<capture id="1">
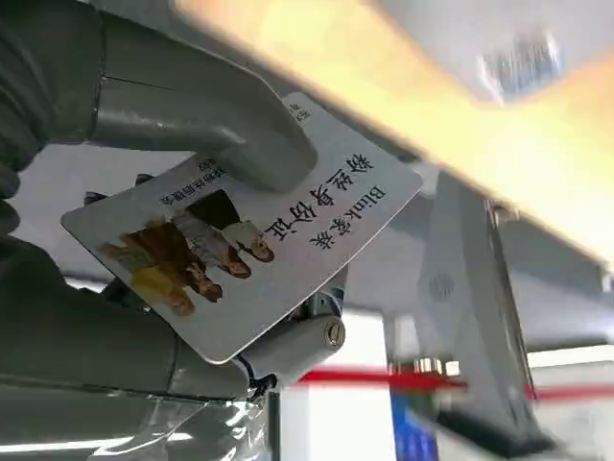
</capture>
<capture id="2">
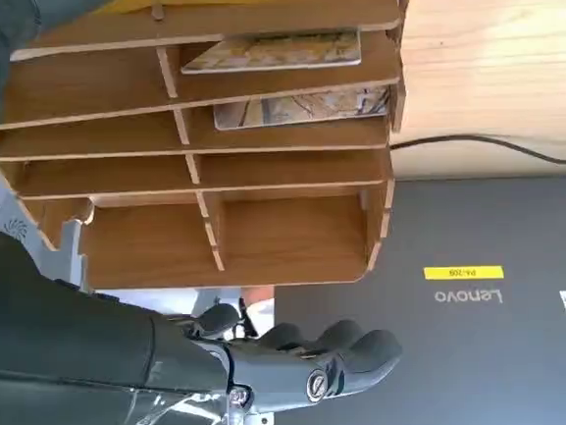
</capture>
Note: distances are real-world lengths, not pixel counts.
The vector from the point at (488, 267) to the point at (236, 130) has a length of 0.3 m.
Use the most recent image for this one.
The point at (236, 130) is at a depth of 0.2 m.
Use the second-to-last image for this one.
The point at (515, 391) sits 1.3 m from the camera.
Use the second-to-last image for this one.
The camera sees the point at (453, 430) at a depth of 1.3 m.
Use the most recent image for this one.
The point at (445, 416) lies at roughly 0.3 m from the camera.
